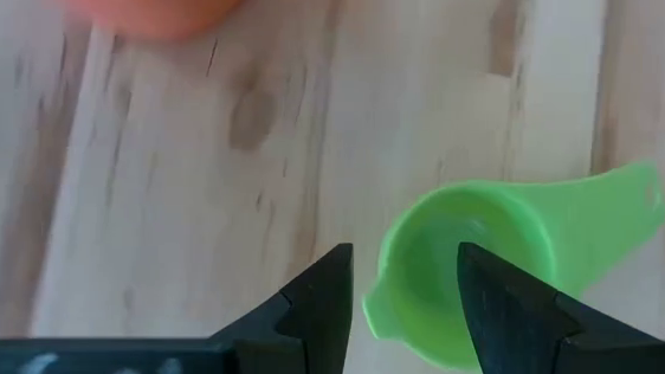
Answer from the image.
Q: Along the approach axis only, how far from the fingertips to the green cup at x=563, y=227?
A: ~3.2 centimetres.
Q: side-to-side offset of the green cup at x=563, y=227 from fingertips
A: Right 5.9 centimetres.
